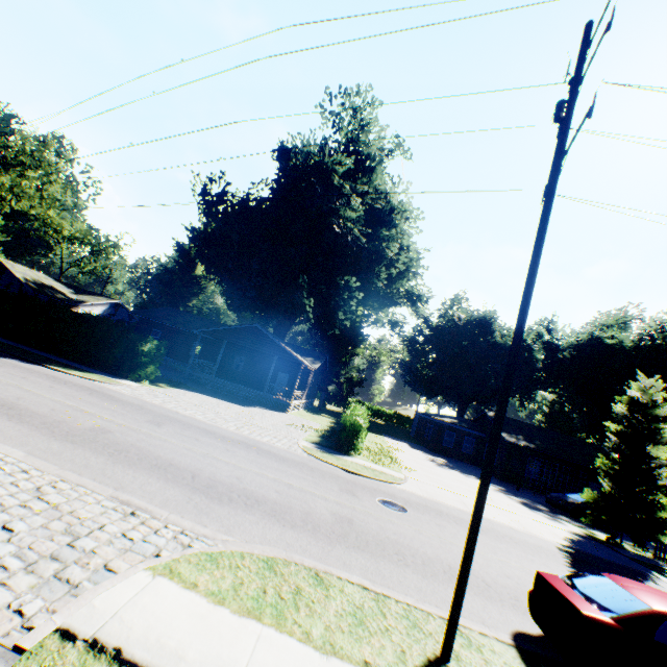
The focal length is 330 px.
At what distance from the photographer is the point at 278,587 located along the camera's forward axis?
18.2 feet

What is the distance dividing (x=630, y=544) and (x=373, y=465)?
50.2 feet

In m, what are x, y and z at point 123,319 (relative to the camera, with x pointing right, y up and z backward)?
(-28.85, 1.93, -45.81)

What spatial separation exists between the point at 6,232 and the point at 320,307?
76.8m

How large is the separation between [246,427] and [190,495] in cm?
953

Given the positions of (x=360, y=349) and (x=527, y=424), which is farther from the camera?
(x=360, y=349)

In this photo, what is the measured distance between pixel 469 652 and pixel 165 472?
765 cm

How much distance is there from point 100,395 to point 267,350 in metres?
15.8

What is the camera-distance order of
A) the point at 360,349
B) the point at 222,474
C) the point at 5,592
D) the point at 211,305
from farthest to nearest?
the point at 211,305 > the point at 360,349 > the point at 222,474 > the point at 5,592

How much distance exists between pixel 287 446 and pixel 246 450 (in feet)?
10.5

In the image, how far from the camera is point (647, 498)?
54.5ft

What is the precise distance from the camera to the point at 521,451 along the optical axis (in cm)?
2933

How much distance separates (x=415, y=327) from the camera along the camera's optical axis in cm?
5928

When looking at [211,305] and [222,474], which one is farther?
[211,305]

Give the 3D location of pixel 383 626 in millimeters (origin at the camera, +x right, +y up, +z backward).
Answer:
(796, -4718, -5363)

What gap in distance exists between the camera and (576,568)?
11.6 m

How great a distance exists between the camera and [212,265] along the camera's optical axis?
40438mm

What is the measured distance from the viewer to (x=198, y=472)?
31.4 feet

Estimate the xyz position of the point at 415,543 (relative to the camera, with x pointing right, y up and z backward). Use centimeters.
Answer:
(230, -591, -939)

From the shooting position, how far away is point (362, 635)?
5031mm

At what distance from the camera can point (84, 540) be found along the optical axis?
17.3 ft

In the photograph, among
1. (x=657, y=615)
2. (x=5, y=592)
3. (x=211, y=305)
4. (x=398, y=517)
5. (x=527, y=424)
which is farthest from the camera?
(x=211, y=305)

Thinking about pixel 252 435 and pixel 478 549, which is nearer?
pixel 478 549
